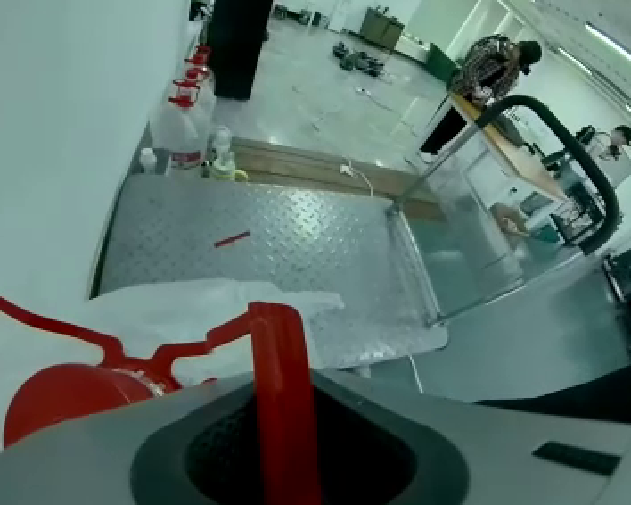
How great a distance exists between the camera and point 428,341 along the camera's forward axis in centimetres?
88.8

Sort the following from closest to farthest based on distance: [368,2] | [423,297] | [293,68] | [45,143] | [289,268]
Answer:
[45,143] → [289,268] → [423,297] → [293,68] → [368,2]

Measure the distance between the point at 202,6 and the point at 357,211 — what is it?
2516 mm

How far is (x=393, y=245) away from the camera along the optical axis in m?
1.045

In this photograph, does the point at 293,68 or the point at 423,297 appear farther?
the point at 293,68

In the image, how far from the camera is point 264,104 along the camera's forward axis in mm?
2154

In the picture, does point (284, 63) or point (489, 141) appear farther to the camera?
point (284, 63)

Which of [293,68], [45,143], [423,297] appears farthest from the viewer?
[293,68]

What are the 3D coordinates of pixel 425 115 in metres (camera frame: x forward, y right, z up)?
(3.553, 1.632, 1.983)

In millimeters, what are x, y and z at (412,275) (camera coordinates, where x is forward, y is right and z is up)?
(1008, 372, -90)

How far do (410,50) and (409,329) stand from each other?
715.1cm

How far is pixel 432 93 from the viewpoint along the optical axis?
4.507 m

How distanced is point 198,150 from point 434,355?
4.851 feet

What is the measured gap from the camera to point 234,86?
193.1cm

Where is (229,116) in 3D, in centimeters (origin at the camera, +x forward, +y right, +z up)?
(187.8, -66.1, 106.1)

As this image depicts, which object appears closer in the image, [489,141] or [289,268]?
[289,268]

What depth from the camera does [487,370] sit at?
116.3 centimetres

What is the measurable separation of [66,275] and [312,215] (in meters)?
0.768

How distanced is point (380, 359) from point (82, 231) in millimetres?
907

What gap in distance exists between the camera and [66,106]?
367mm

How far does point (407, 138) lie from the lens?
111.64 inches

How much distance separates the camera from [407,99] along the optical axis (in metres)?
3.679

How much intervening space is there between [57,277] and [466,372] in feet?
4.910
